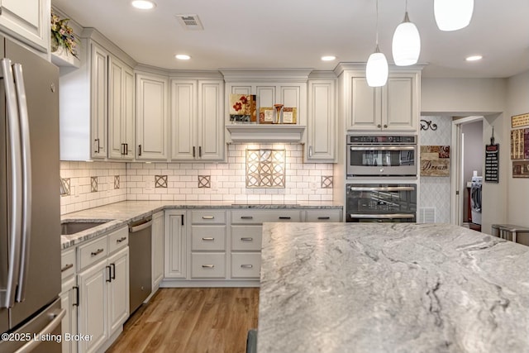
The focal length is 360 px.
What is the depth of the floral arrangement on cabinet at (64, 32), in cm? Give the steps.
Endpoints: (52, 11), (53, 52)
True size ≈ 27.8 cm
Size in the image = √((53 - 52)² + (52 - 11)²) = 41 px
Depth = focal length × true size / size in the image = 360 × 27.8 / 41 = 244.1 cm
